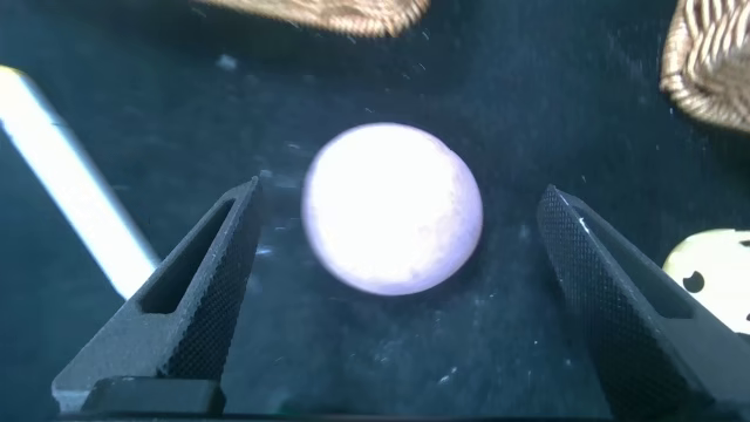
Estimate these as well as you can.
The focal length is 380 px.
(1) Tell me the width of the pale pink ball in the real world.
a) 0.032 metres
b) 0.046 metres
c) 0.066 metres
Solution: c
